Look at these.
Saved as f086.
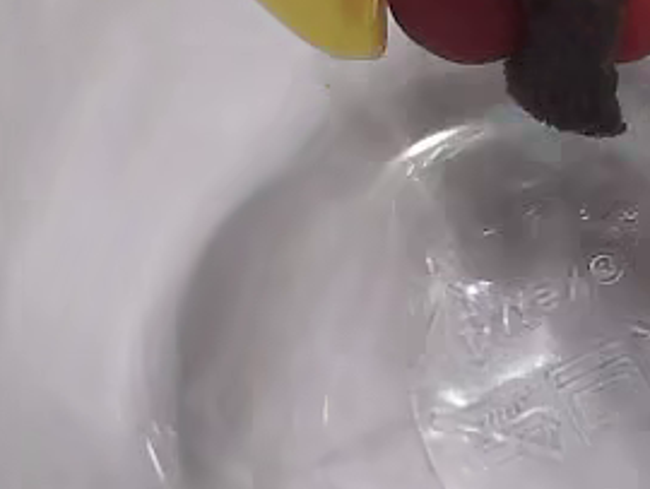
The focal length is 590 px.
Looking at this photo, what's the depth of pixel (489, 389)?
About 11.2 cm from the camera.
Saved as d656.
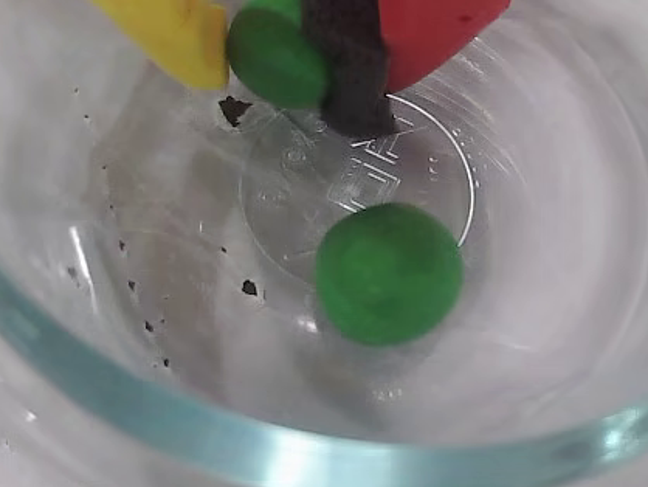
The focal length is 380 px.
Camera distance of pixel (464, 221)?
Approximately 10.8 cm.
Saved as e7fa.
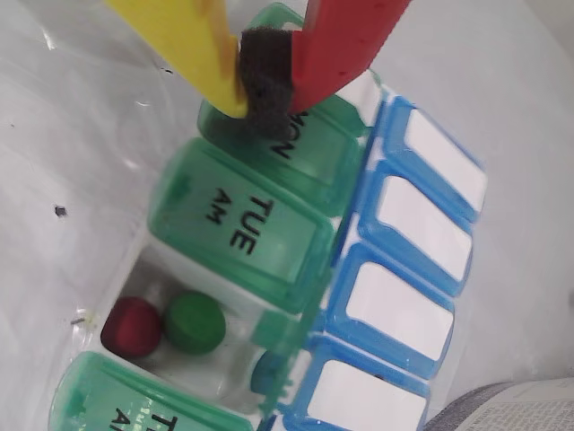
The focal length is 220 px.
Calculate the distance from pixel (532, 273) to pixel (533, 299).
About 1.3 cm apart.
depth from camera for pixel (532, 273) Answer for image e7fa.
It's 10.6 cm away.
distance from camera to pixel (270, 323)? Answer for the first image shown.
Looks like 12.8 cm.
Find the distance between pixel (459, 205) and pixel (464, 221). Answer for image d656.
Around 0.4 cm.
